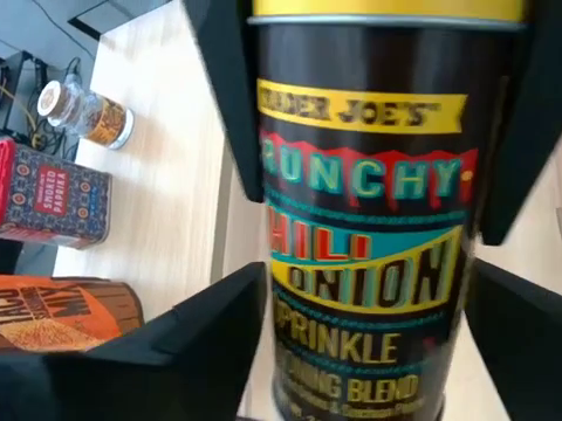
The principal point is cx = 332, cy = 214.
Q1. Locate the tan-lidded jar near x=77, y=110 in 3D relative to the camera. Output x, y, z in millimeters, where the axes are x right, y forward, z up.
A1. (-204, 302, 83)

